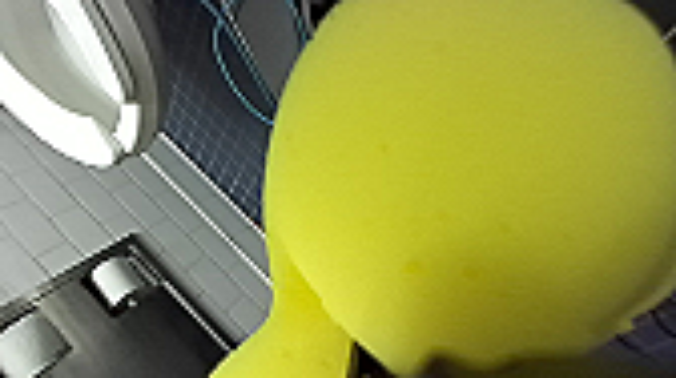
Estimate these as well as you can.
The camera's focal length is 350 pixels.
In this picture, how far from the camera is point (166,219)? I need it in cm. 98.6 cm
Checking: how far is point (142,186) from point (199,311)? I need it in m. 0.403 m
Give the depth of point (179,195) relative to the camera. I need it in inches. 40.8 in
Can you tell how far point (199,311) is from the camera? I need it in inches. 34.6 in
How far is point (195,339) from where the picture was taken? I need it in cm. 84.2 cm
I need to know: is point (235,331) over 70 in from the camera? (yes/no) no
